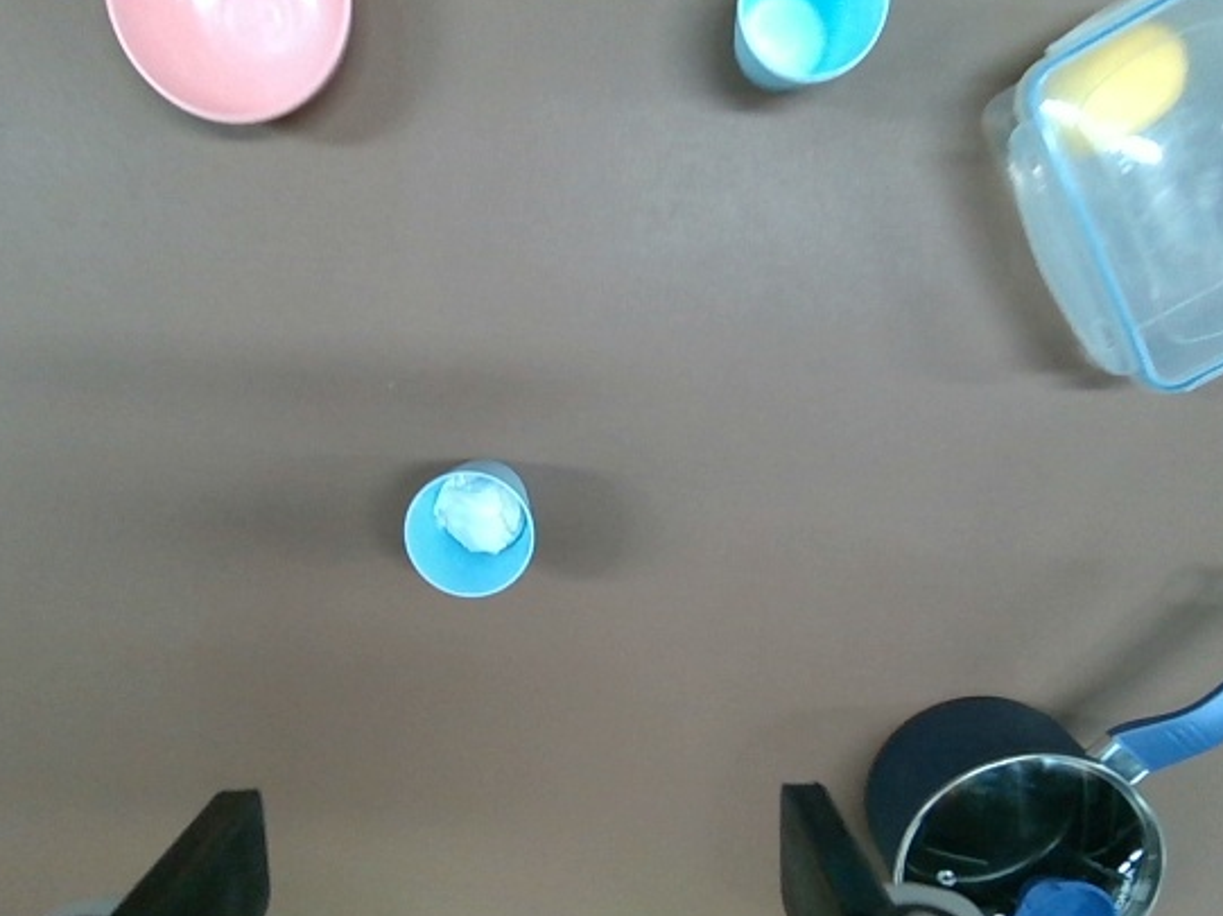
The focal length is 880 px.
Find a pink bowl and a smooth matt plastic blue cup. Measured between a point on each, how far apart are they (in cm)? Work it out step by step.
Pink bowl: pixel (233, 21), depth ≈ 51.7 cm
Smooth matt plastic blue cup: pixel (812, 10), depth ≈ 51.2 cm
Offset across the image ≈ 34.3 cm
Depth offset = 51.7 - 51.2 = 0.5 cm
Straight-line distance = √(offset across the image² + depth offset²) = √(34.3² + 0.5²) = 34.3 cm
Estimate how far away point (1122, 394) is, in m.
0.566
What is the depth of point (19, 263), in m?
0.562
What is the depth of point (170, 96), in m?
0.493
